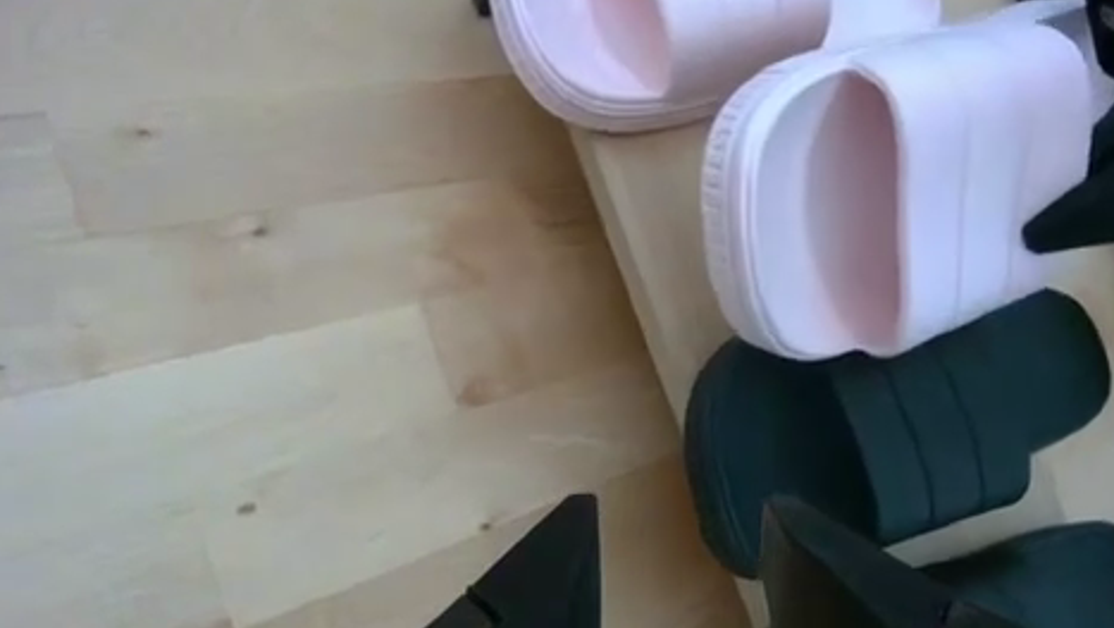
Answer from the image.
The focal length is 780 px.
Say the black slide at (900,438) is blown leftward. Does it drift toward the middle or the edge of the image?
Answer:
the middle
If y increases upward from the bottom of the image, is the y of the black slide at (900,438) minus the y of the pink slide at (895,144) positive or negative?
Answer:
negative
